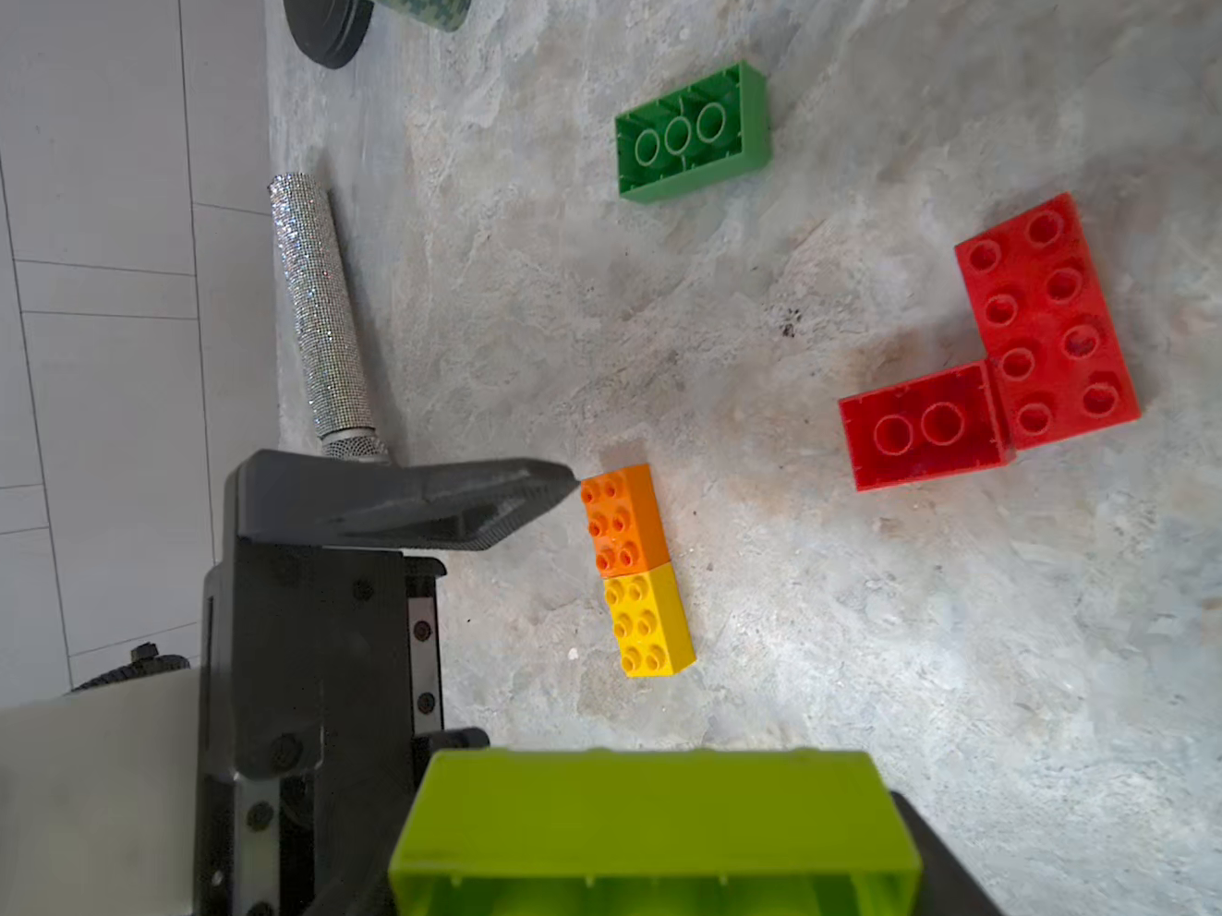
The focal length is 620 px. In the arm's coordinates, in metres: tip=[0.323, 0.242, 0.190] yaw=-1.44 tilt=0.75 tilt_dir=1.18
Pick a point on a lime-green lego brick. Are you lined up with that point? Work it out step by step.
Lime-green lego brick: pixel (647, 849)
Where the gripper would land, going straight down: (647, 820)
Offset right in the picture ≈ 0.016 m
Offset up in the picture ≈ 0.014 m (measured in the arm's xy plane; from this camera angle, the point appears below the landing spot)
Picture right, in the arm's axes = (cos(yaw), sin(yaw)) = (cos(-1.44), sin(-1.44)) = (0.130, -0.991)
Picture up, in the arm's axes = (-sin(yaw), cos(yaw)) = (0.991, 0.130)
Move = offset right × picture right + offset up × picture up = 0.016 × (0.130, -0.991) + 0.014 × (0.991, 0.130) = (0.016, -0.014) m
Goal = tip + move = (0.323, 0.242) + (0.016, -0.014) = (0.339, 0.228) m
Distance to move = √(0.016² + (-0.014)²) = 0.021 m
Lined up (within 0.02 m)? 0.021 ≥ 0.02, so no
